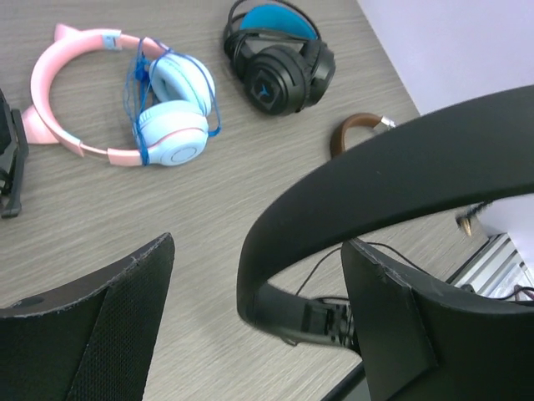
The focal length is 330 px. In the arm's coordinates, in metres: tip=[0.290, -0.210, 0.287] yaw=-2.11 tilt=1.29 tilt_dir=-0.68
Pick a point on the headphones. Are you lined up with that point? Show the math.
Headphones: at (286, 79)
Spot straight below the gripper: (260, 242)
Gap right in the image ≈ 0.117 m
Gap up in the image ≈ 0.282 m
Image right, in the arm's axes = (cos(yaw), sin(yaw)) = (cos(-2.11), sin(-2.11)) = (-0.513, -0.858)
Image up, in the arm's axes = (-sin(yaw), cos(yaw)) = (0.858, -0.513)
Move = gap right × image right + gap up × image up = 0.117 × (-0.513, -0.858) + 0.282 × (0.858, -0.513) = (0.182, -0.245) m
Goal = tip + move = (0.290, -0.210) + (0.182, -0.245) = (0.472, -0.455) m
Length of the move = √(0.182² + (-0.245)²) = 0.305 m
Lined up (within 0.02 m)? 0.305 ≥ 0.02, so no
